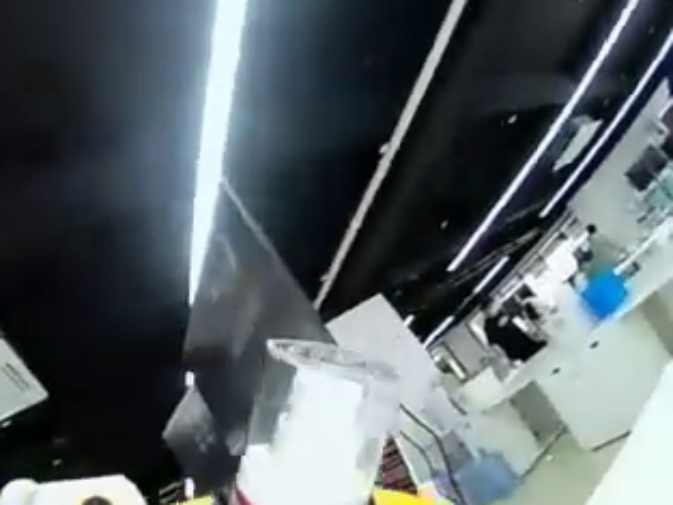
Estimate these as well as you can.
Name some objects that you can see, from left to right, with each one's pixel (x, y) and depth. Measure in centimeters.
- white cabinet: [499, 430], 333.2 cm
- white ceiling air conditioner: [583, 130], 440.4 cm
- white cabinet: [598, 390], 227.3 cm
- black monitor: [650, 162], 355.9 cm

